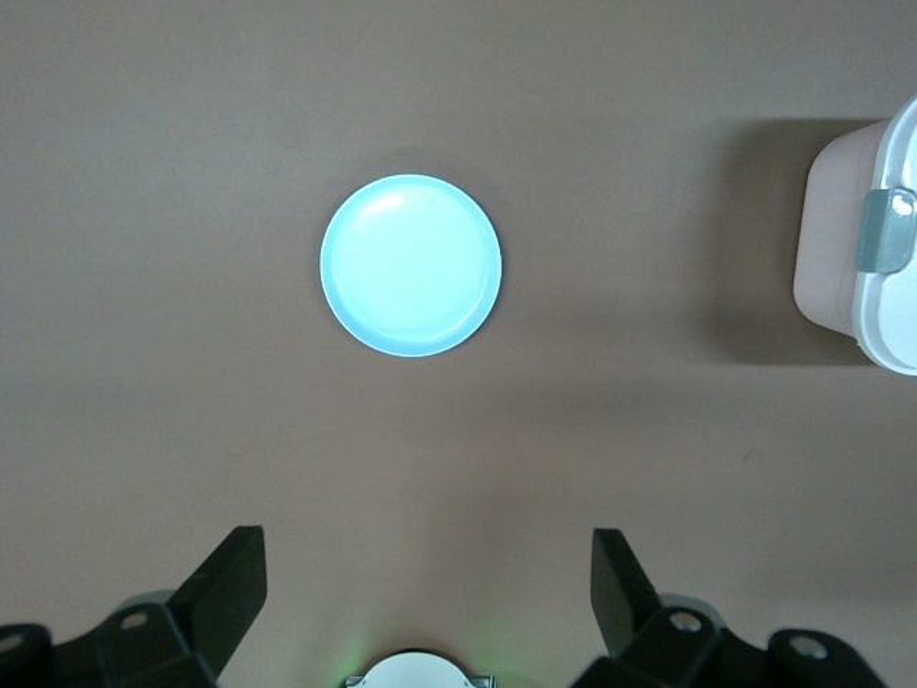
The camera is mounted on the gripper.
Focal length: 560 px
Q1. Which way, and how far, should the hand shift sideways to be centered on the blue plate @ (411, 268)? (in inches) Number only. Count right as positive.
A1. -1.7

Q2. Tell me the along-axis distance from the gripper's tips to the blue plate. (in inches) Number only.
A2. 17.0

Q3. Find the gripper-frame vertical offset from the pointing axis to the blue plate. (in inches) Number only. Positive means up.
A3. +4.3

